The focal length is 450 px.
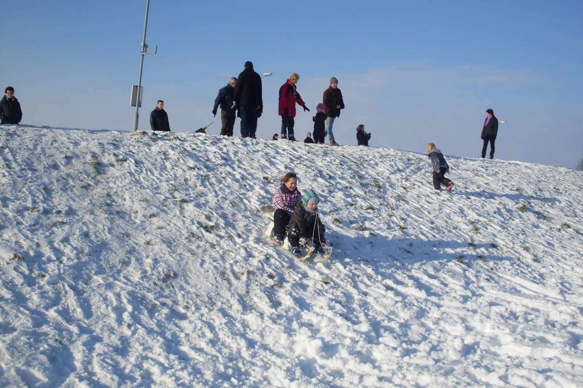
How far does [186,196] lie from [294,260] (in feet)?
8.94

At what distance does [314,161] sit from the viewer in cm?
1250

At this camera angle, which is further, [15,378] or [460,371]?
[460,371]

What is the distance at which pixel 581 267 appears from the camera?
9609mm

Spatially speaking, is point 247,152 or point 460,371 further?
point 247,152

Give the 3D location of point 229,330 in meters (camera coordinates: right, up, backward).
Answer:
(-0.80, -1.78, -5.88)

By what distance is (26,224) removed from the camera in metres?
6.90

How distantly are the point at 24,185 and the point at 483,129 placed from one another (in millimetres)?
16868

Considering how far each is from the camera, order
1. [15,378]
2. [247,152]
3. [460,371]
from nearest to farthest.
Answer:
[15,378] → [460,371] → [247,152]

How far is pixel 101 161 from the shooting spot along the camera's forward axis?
947cm

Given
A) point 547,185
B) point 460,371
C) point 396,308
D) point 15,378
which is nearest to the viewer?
point 15,378

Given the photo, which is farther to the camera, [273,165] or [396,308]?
[273,165]

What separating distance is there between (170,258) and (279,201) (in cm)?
225

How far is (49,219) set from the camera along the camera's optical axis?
7.20 metres

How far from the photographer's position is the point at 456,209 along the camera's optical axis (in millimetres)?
11578

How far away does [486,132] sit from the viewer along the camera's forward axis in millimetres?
18547

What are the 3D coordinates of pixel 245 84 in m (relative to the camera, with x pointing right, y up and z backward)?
(-1.31, 3.12, -12.77)

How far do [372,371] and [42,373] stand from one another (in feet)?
11.8

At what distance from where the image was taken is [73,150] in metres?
9.55

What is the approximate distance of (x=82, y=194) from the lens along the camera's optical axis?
8172mm

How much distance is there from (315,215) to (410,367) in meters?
3.20

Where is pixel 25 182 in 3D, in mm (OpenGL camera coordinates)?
(-4751, 204, -8031)

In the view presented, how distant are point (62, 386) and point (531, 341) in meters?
5.87
